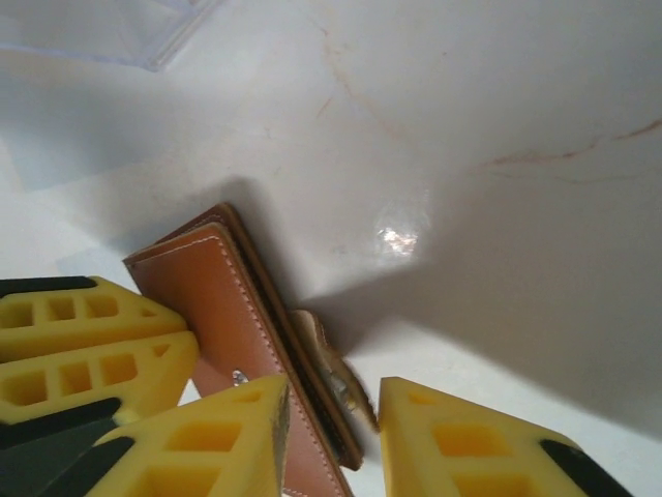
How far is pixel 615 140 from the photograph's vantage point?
64 millimetres

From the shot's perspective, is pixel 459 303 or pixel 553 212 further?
pixel 459 303

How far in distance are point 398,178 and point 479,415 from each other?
0.165 ft

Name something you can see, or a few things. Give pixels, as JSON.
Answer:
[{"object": "clear plastic box", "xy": [93, 31]}]

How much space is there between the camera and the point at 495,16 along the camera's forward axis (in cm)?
6.7

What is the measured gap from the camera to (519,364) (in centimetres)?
9.1

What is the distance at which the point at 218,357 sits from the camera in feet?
0.475

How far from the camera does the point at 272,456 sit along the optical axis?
74 mm

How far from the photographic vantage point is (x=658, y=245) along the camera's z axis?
6.7 centimetres

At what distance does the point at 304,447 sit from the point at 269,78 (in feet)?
0.368

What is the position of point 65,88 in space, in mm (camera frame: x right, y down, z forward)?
(-109, -66, 166)

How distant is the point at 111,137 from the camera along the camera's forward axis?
0.160m

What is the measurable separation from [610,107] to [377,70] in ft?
0.139

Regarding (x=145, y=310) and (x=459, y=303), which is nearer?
(x=459, y=303)

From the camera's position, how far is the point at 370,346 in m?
0.119

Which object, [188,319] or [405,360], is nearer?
[405,360]

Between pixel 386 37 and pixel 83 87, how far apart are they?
13.4 cm

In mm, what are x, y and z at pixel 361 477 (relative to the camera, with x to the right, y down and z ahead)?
(12, 86, 152)
